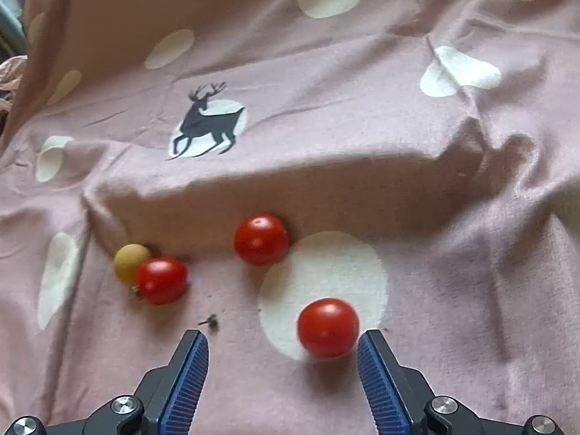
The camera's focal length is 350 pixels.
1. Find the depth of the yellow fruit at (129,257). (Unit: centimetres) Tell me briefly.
The distance from the camera to the yellow fruit at (129,257) is 20.3 centimetres.
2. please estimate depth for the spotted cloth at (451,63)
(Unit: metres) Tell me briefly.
The distance between the lens and the spotted cloth at (451,63) is 0.202 metres.
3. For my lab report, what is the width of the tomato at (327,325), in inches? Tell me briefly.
The tomato at (327,325) measures 1.1 inches across.
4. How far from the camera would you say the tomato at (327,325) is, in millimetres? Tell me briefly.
The tomato at (327,325) appears at a camera distance of 151 millimetres.
